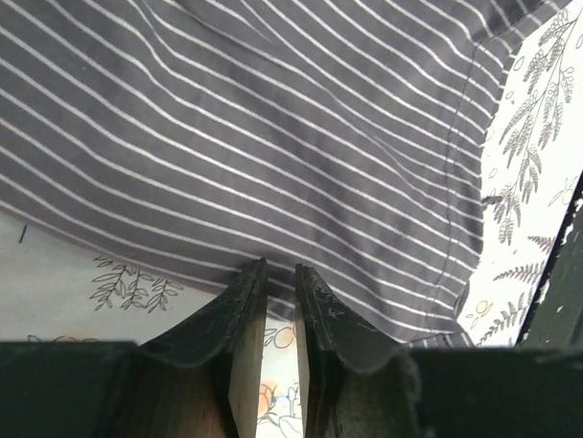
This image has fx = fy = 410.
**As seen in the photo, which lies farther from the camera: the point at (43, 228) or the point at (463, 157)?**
The point at (463, 157)

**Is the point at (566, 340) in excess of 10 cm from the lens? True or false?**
True

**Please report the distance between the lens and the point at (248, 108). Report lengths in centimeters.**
About 13 cm

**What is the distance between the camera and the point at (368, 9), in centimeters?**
About 14 cm

